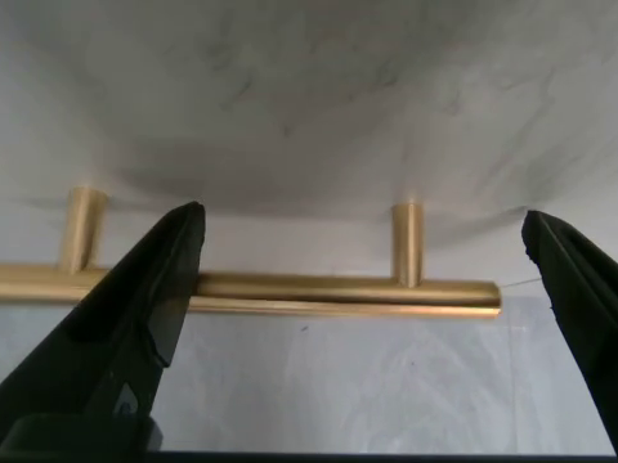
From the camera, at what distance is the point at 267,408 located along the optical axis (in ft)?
1.63

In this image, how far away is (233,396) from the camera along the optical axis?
0.50 meters

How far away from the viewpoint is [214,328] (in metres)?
0.52

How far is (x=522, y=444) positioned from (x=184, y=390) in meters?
0.41

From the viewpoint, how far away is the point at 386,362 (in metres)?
0.51

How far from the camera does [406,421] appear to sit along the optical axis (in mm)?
496

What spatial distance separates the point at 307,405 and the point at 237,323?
128 millimetres

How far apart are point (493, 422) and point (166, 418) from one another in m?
0.39

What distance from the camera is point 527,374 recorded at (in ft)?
1.69

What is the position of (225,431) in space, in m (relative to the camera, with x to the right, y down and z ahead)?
(-0.095, 0.230, 0.490)

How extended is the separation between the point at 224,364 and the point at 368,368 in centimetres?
17.3

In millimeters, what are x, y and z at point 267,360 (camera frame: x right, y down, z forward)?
(-49, 155, 511)

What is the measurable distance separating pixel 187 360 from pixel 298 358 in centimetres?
13.1

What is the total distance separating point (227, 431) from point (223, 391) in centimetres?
4.4

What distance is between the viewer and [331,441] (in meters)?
0.49

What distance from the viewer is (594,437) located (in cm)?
49.7

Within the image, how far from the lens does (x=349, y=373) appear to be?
508 mm

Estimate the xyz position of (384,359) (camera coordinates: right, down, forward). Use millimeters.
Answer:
(93, 157, 513)
